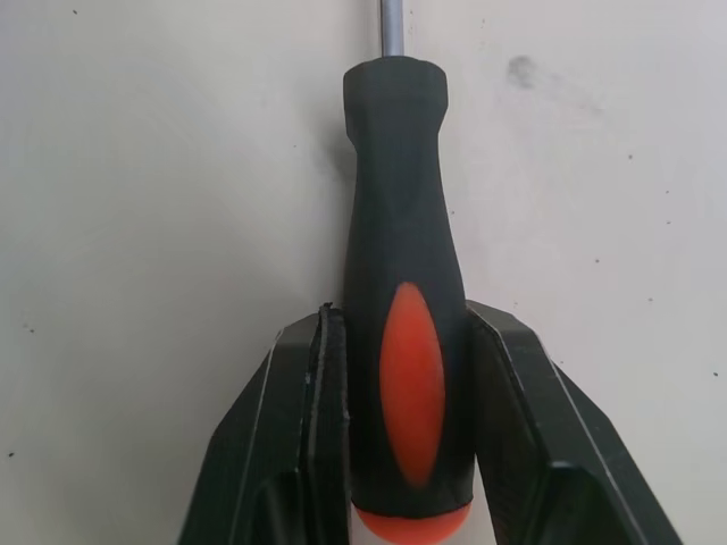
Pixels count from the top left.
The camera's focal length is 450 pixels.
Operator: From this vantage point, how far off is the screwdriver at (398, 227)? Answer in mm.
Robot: About 81 millimetres
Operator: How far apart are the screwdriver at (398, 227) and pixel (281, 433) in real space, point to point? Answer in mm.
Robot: About 41 millimetres
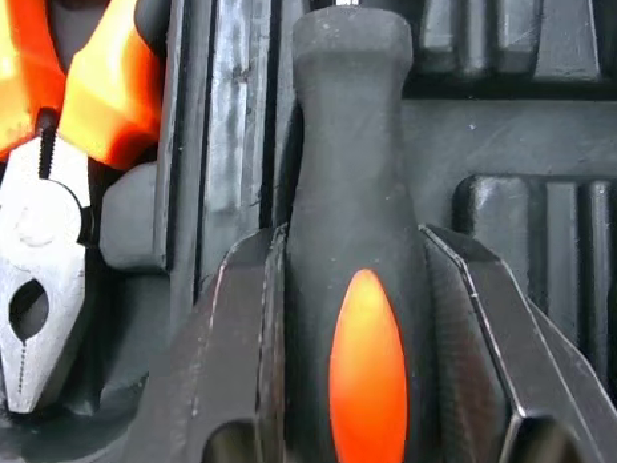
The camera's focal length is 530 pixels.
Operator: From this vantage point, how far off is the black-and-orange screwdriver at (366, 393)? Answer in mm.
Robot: About 71 millimetres
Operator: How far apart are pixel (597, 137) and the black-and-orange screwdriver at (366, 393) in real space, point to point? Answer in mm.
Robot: About 81 millimetres
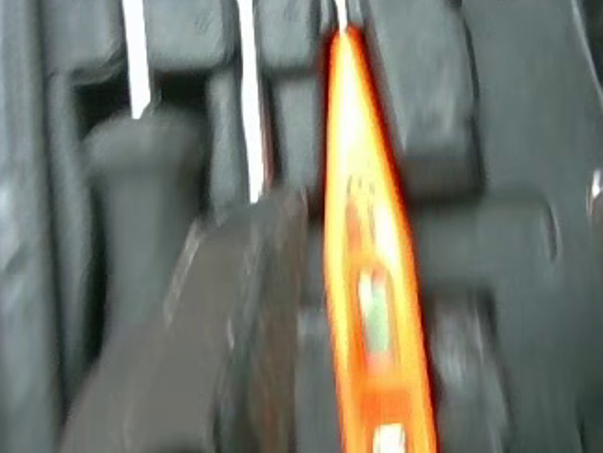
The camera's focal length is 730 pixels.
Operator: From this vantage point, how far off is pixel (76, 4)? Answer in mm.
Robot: About 155 millimetres
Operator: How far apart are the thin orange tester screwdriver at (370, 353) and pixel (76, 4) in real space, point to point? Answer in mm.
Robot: About 92 millimetres
